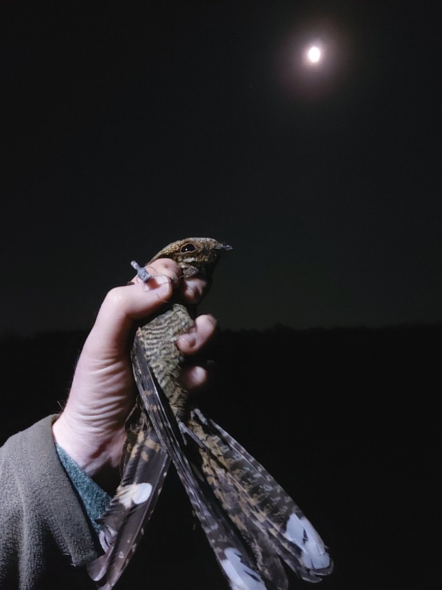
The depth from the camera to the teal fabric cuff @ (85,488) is 386 mm.
